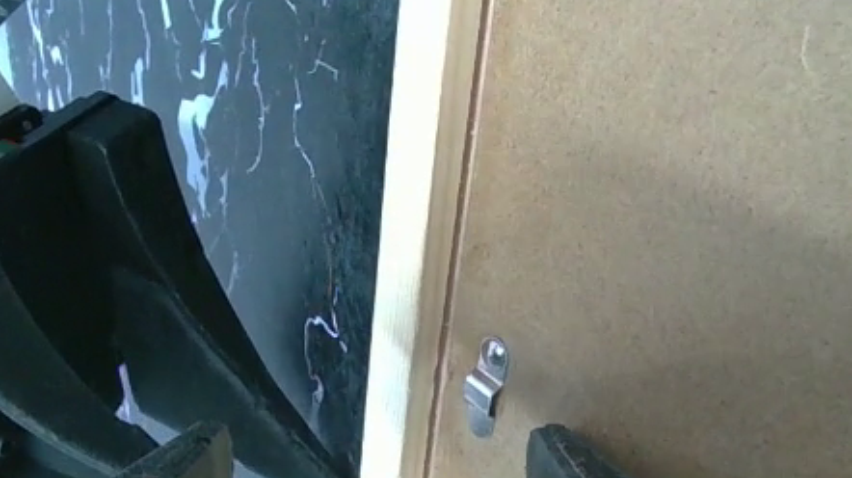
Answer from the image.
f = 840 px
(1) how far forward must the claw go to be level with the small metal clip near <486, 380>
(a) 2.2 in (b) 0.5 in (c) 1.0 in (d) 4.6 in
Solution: b
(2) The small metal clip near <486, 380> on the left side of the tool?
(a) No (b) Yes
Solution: a
